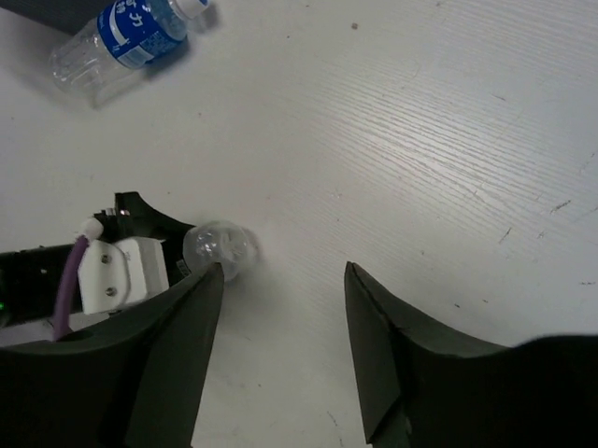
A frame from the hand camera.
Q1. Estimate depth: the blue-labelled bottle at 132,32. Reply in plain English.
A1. It's about 0.374 meters away.

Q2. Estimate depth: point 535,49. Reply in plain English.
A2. It's about 0.281 meters away.

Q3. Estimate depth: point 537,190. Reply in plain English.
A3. It's about 0.283 meters away.

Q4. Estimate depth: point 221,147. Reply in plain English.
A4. It's about 0.398 meters away.

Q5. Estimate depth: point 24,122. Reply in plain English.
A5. It's about 0.538 meters away.

